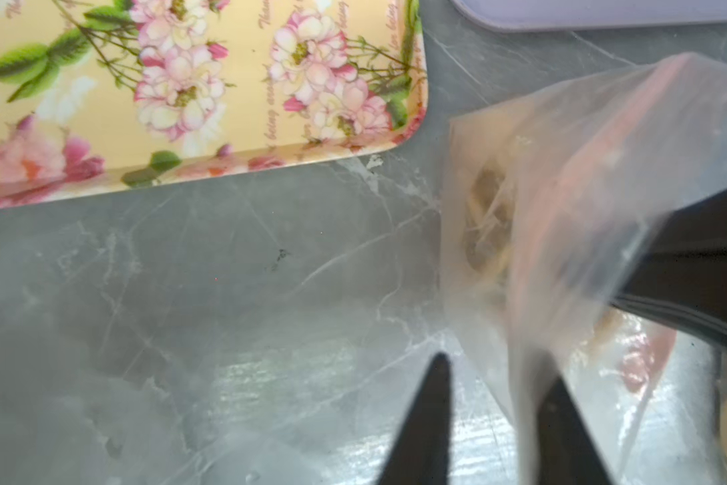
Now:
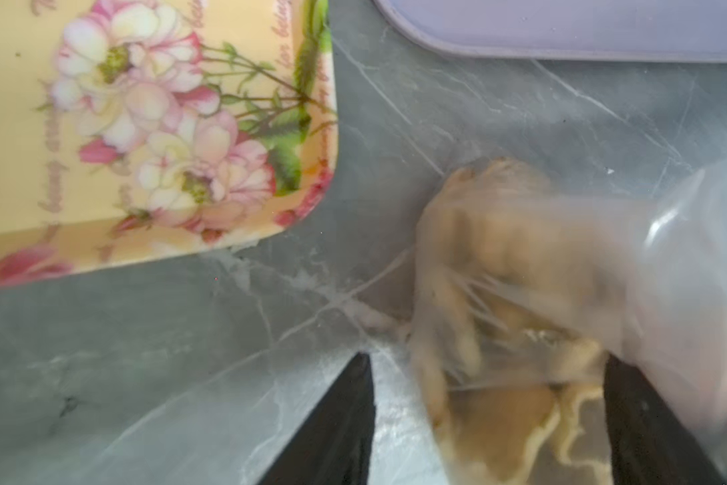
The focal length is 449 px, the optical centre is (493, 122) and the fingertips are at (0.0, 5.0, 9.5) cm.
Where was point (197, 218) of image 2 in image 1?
[347, 141]
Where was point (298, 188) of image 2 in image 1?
[405, 123]
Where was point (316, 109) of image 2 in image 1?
[414, 71]
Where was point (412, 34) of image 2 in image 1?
[477, 20]
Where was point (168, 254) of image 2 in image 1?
[333, 158]
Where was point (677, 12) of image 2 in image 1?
out of view
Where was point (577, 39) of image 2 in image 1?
[610, 12]
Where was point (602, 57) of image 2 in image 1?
[631, 24]
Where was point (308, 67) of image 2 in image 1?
[408, 46]
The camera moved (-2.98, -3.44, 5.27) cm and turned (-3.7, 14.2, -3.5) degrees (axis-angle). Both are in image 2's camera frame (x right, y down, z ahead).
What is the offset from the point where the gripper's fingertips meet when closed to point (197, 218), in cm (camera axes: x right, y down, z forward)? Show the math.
Same point in image 1: (347, 141)
Lens distortion: small
Without the rotation = (347, 141) rotated by (3.7, -14.2, 3.5) degrees = (210, 99)
Disparity in y = 99 − 218 = -119 px
Pixels from centre = 99 − 122 = -23 px
Depth = (focal length × move down − pixels from centre × move ahead) / disparity = (449 × (-3.44) − (-23) × 5.27) / (-119) = (-1544.56 − (-121.21)) / (-119) = -1423.35 / (-119) = 12.0 cm
Right of the camera ≈ -7.9 cm
Down from the camera ≈ 2.4 cm
Offset = (right, down, depth) − fingertips = (-7.9, 2.4, 12.0) − (0.0, 5.0, 9.5) = (-7.9, -2.6, 2.5) cm
If I closed now, would that point be between the fingertips? no
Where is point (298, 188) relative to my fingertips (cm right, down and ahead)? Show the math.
Same point in image 1: (405, 123)
Lens distortion: small
Without the rotation = (405, 123) rotated by (3.7, -14.2, 3.5) degrees = (282, 83)
Disparity in y = 83 − 188 = -105 px
Pixels from centre = 83 − 122 = -39 px
Depth = (focal length × move down − pixels from centre × move ahead) / disparity = (449 × (-3.44) − (-39) × 5.27) / (-105) = (-1544.56 − (-205.53)) / (-105) = -1339.03 / (-105) = 12.8 cm
Right of the camera ≈ -5.5 cm
Down from the camera ≈ 1.7 cm
Offset = (right, down, depth) − fingertips = (-5.5, 1.7, 12.8) − (0.0, 5.0, 9.5) = (-5.5, -3.3, 3.3) cm
If I closed now, would that point be between the fingertips? no
